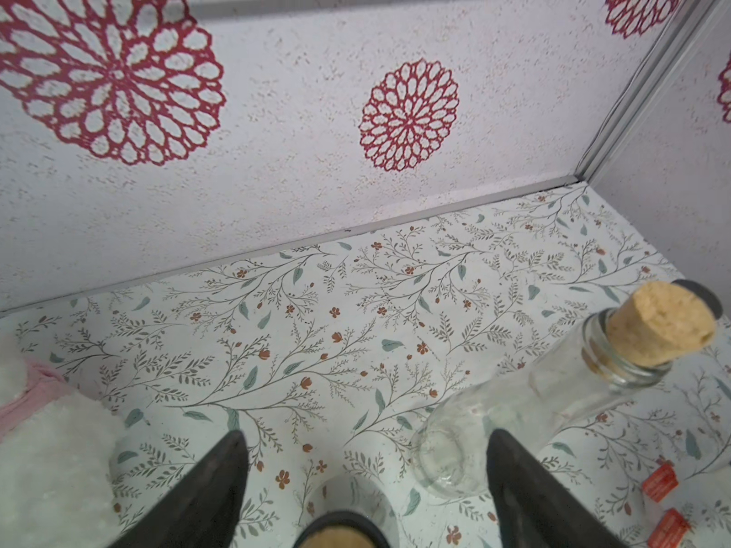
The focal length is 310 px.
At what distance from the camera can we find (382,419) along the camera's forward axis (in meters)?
0.389

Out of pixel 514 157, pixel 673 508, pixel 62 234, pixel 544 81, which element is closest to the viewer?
pixel 673 508

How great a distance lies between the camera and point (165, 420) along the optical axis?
0.390m

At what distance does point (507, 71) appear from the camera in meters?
0.471

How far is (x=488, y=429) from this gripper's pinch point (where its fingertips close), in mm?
130

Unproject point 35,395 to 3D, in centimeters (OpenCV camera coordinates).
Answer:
(-32.3, 11.2, 30.7)

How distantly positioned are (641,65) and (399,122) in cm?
46.7

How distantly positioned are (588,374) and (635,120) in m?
0.703

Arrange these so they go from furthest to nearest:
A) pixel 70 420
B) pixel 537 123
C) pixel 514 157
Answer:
pixel 514 157 > pixel 537 123 > pixel 70 420

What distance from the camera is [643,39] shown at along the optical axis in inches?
19.70

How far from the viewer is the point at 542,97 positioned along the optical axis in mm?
526

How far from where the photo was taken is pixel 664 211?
0.577 meters

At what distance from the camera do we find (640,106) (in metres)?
0.563

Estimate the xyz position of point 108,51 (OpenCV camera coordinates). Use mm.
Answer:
(-262, -213, 316)

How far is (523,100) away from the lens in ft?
1.698

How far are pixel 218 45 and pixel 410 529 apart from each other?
537mm

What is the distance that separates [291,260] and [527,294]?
394mm

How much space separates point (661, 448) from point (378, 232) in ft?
1.567

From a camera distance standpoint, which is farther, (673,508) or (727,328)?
(727,328)

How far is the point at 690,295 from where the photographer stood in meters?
0.097

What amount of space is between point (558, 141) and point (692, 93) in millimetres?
195

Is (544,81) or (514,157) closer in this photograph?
(544,81)

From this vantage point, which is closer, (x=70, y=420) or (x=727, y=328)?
(x=70, y=420)

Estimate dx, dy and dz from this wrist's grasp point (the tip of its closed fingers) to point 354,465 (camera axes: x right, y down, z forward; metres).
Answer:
(-0.015, 0.161, 0.266)

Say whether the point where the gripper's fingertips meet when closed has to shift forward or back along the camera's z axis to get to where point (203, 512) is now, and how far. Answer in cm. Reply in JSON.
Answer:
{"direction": "back", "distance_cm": 2.5}

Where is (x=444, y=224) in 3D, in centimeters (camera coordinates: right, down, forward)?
(14.8, -8.8, 57.4)

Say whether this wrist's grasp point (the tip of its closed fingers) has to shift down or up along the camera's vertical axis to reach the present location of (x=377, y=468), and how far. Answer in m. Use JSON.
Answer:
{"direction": "down", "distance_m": 0.164}
